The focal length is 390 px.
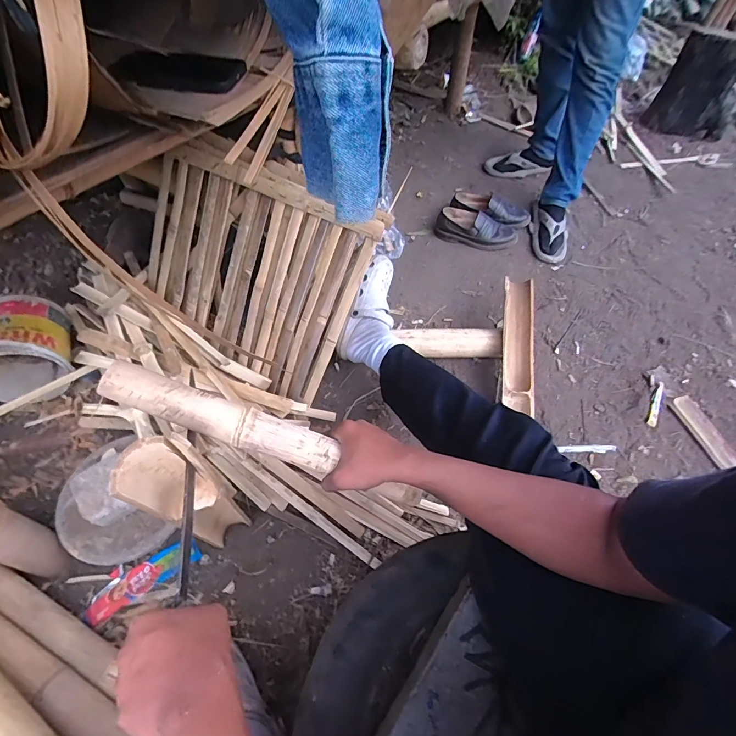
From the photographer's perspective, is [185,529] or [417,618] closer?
[185,529]

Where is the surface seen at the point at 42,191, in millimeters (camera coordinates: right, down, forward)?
(-271, -147, 322)

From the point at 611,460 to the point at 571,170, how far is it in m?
0.933

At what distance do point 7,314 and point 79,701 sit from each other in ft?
2.518

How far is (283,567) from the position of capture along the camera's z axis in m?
0.779

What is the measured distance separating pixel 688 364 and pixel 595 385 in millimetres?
295

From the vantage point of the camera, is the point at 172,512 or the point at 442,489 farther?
the point at 172,512

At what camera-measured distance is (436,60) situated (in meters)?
1.887

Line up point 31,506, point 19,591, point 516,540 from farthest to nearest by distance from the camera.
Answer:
point 31,506
point 19,591
point 516,540

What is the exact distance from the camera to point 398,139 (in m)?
1.657

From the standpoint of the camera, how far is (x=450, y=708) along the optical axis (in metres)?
0.445

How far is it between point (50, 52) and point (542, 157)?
1.616 meters

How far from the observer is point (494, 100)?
1.783 metres

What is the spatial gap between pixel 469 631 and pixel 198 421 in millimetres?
429

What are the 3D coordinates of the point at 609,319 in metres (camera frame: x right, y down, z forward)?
(0.738, -0.149, 1.182)

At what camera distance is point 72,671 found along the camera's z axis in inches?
24.13

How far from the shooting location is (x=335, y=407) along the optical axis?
3.225ft

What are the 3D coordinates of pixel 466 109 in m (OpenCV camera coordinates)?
(0.434, -1.137, 1.702)

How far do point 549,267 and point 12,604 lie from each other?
1.557 m

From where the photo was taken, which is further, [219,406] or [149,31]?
[149,31]

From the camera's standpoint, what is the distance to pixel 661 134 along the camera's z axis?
181.4 centimetres

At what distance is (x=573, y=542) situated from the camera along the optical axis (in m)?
0.399

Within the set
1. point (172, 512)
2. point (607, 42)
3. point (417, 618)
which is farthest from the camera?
point (607, 42)
